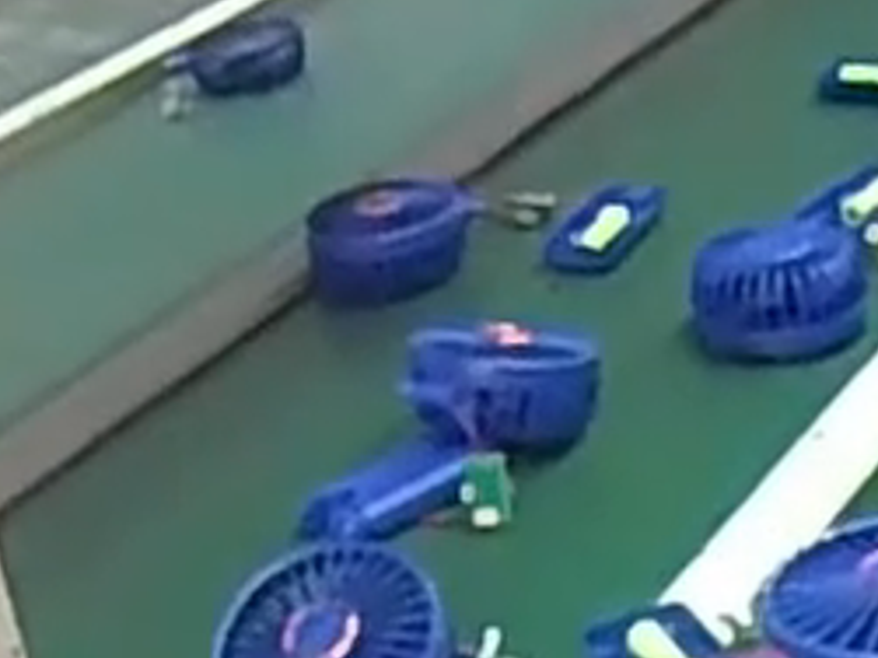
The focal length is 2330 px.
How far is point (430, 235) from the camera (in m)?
1.25
